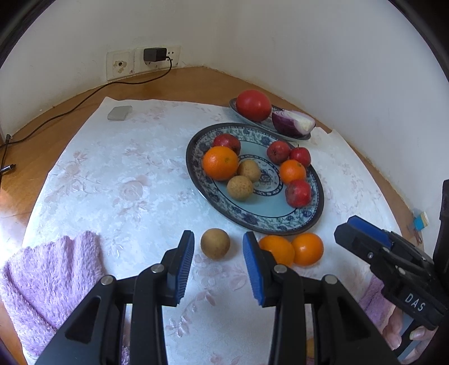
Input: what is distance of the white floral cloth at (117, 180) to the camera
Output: 6.2 in
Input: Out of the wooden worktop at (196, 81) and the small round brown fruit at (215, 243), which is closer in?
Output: the small round brown fruit
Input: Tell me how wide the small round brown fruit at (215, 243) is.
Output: 0.9 in
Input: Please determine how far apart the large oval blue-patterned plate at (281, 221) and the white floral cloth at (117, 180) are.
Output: 6.8 in
